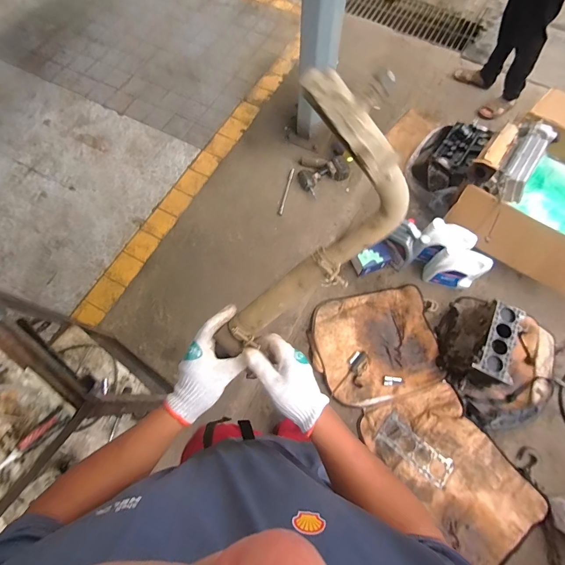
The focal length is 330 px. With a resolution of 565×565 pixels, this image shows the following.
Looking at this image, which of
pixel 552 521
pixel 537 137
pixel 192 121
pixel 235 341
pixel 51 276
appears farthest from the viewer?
pixel 192 121

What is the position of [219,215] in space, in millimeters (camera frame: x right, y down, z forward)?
(-336, -360, 1765)

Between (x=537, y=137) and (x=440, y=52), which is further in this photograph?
(x=440, y=52)

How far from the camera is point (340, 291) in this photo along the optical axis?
5.434 feet

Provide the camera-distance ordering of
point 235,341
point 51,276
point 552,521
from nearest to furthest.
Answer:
point 235,341 → point 552,521 → point 51,276

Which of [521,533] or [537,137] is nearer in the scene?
[521,533]

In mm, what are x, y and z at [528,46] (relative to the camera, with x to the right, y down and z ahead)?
(1401, -1346, 1871)

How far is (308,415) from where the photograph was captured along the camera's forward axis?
0.458 metres

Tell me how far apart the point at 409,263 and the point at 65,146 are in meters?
2.106

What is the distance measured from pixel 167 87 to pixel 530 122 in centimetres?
203.8

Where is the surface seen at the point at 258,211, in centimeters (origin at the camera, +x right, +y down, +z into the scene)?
(-13.2, -38.4, 178.1)

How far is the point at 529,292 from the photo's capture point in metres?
1.702

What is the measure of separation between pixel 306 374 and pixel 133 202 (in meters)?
1.717

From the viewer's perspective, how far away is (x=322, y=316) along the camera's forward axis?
5.316 feet

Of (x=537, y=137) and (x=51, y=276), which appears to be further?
(x=51, y=276)

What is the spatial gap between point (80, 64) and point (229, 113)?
1111 mm

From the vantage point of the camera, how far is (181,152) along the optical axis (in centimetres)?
194.2

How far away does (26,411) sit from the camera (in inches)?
26.88

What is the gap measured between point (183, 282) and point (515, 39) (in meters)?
2.336

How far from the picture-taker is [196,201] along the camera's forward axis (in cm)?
182.1

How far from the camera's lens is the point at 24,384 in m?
0.697

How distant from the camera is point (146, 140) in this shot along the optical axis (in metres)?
1.935

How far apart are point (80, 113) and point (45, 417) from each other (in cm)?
205.5
